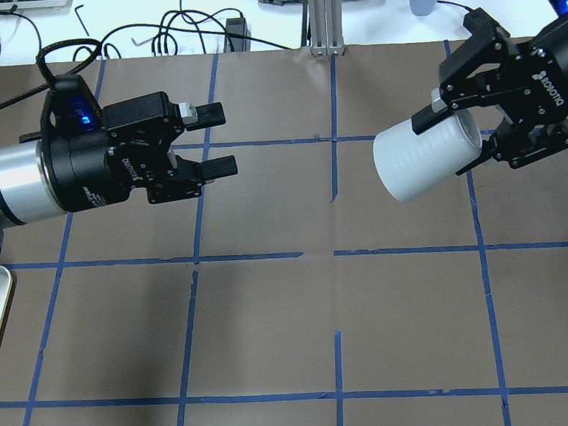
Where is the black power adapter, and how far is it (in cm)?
(238, 26), 121.7 cm
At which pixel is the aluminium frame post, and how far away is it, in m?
(325, 12), 0.968 m
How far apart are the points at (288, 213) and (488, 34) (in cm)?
56.1
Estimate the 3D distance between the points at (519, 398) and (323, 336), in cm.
30.9
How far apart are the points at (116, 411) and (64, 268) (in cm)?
27.6
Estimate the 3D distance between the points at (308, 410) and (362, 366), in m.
0.104
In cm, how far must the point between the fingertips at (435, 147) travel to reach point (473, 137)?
3.6
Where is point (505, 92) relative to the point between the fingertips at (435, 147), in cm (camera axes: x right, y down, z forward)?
4.2, -2.9, -7.2
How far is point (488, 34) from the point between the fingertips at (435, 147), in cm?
11.7
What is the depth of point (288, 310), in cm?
84.3
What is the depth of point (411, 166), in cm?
47.4
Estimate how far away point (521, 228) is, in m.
0.882
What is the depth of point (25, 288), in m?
0.891
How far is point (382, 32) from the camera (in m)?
1.195
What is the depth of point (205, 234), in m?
0.912
